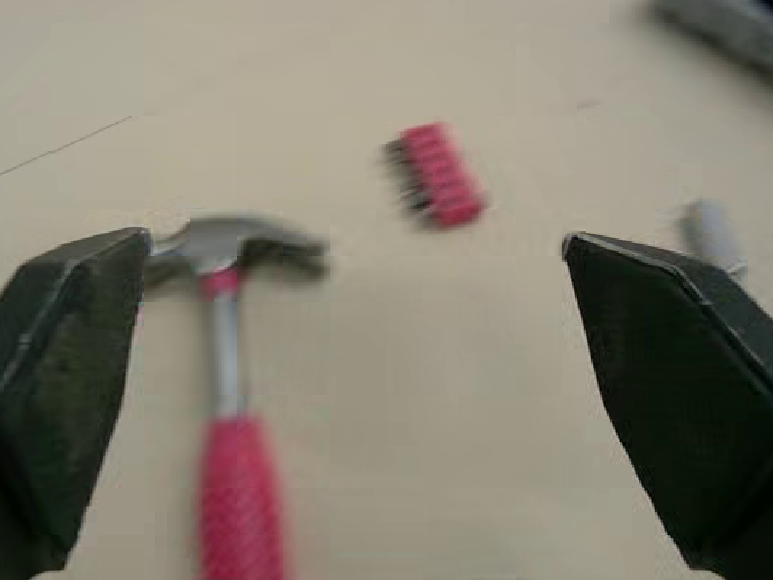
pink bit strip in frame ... yep
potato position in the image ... potato not visible
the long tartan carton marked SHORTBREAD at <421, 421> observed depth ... not in the image
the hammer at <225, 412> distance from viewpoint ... 17 cm
